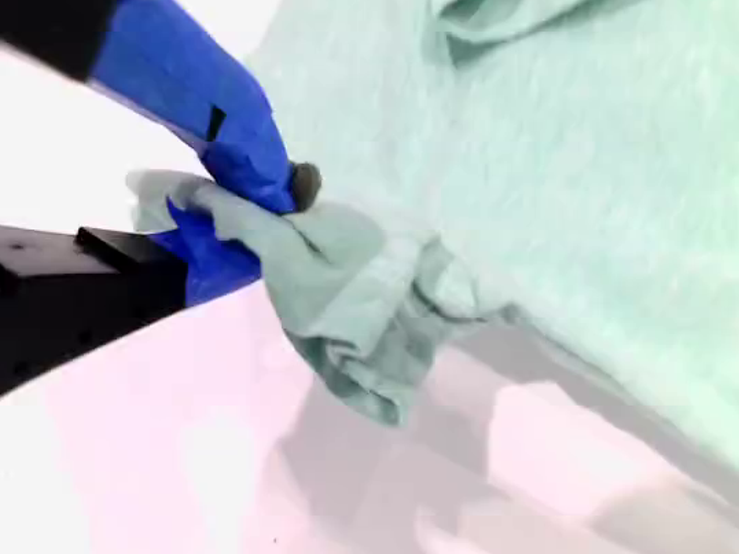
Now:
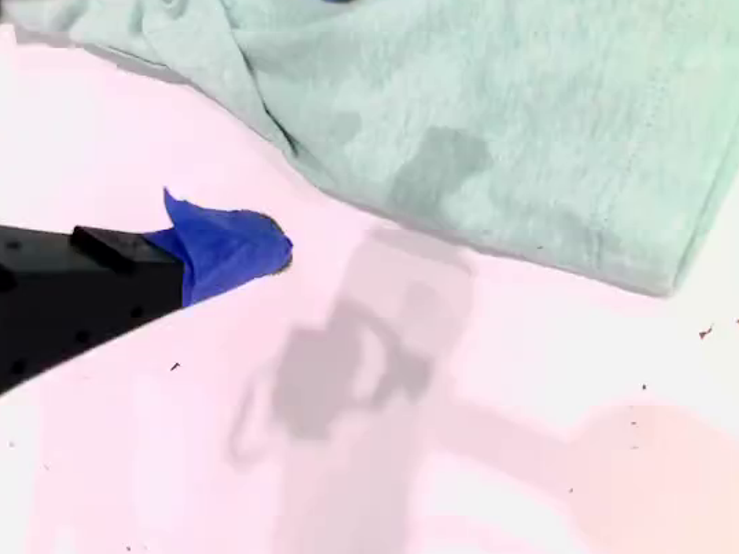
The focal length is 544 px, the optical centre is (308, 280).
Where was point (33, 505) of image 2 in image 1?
out of view
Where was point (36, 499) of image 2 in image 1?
out of view
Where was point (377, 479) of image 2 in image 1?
out of view
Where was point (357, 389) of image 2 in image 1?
out of view
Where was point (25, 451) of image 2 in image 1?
out of view
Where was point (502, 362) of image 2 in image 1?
out of view
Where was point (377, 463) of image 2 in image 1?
out of view
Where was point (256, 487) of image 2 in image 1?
out of view
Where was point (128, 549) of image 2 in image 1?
out of view
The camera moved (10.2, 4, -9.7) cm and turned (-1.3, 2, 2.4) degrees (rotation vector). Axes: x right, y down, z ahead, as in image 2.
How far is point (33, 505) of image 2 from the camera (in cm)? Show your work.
In image 1: out of view, so can't triangulate
Depth ≈ 26.0 cm
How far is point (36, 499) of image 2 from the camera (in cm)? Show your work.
In image 1: out of view, so can't triangulate
Depth ≈ 25.9 cm
